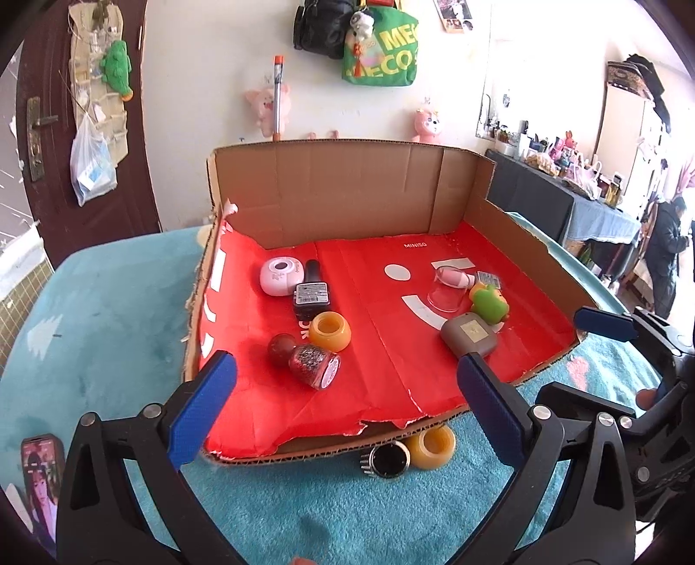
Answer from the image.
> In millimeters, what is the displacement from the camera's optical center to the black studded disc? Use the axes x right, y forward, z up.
(25, 132, -110)
